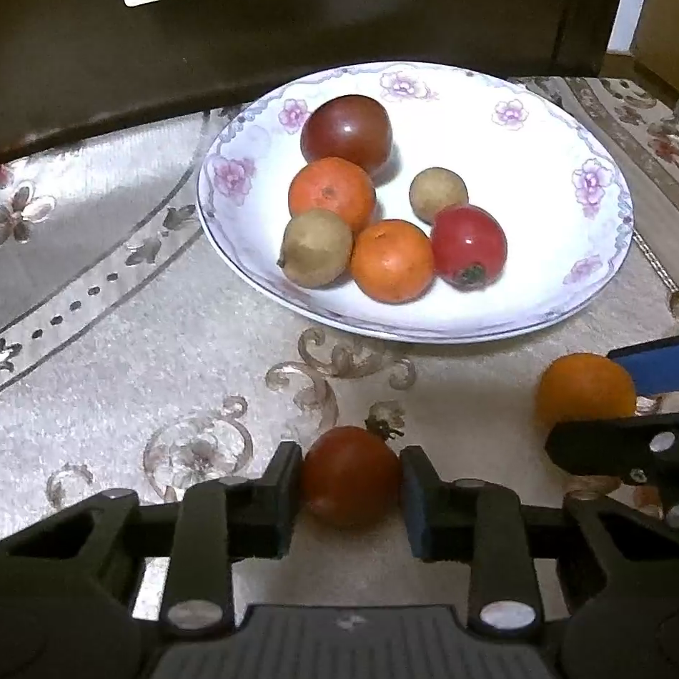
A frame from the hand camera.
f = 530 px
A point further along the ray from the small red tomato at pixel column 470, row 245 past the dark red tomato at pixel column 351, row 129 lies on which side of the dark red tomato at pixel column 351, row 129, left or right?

Left.

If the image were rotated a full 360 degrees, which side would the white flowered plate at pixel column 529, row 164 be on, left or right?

Right.

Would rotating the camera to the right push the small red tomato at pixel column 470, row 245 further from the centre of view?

No.

